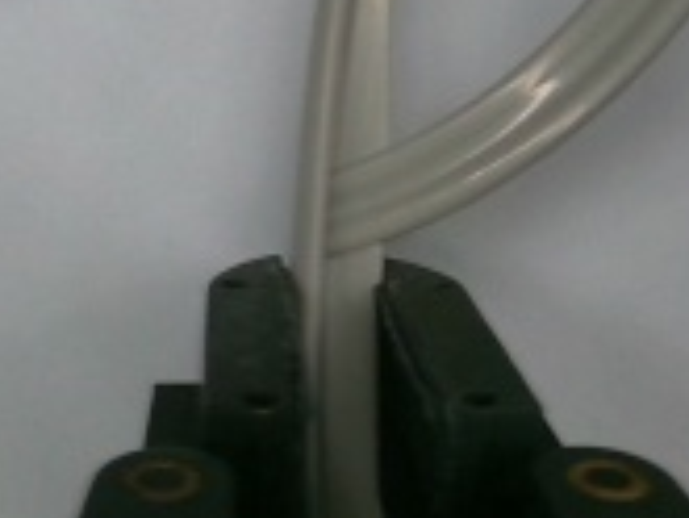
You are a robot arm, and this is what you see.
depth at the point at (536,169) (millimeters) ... 117
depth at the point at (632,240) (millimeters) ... 116
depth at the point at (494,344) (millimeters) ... 81
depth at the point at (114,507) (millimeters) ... 62
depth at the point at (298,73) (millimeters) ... 118
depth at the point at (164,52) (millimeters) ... 117
